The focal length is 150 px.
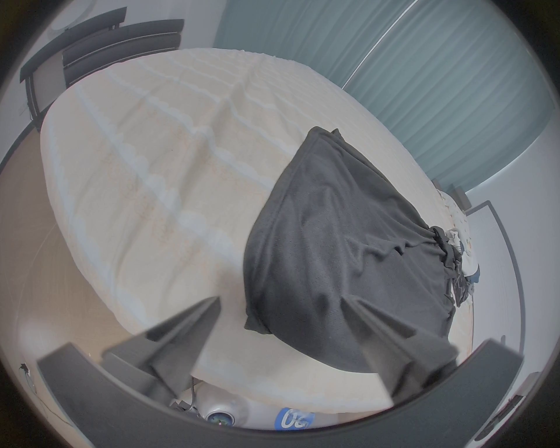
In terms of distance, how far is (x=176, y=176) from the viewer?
11.1 centimetres

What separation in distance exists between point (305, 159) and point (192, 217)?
0.486 ft

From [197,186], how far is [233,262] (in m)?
0.071

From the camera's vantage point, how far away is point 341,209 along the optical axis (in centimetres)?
17.5

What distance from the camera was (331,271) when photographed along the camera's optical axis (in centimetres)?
12.8

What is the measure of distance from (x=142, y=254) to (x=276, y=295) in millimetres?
100

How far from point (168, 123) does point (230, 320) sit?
206 mm

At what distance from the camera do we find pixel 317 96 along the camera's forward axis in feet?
1.288

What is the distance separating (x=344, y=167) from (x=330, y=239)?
0.123 m

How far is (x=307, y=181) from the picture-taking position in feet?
0.562

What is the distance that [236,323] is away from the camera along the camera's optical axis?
9.1 centimetres

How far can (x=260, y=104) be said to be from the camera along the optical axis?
0.216 m

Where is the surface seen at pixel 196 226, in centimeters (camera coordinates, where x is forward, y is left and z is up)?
(10.5, 6.3, -0.2)

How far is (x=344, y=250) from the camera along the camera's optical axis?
145 mm

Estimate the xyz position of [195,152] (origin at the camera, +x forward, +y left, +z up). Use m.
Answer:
(0.126, 0.081, 0.069)

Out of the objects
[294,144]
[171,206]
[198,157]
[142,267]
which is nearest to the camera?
[142,267]

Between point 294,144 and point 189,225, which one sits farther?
point 294,144

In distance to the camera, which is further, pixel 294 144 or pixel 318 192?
pixel 294 144

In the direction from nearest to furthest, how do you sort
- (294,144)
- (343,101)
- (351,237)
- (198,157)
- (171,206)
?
(171,206)
(198,157)
(351,237)
(294,144)
(343,101)

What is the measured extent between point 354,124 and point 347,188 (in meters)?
0.369

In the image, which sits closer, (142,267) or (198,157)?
(142,267)

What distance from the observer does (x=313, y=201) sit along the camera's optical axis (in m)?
0.163

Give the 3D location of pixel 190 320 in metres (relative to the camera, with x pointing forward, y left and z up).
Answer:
(0.064, 0.047, -0.050)
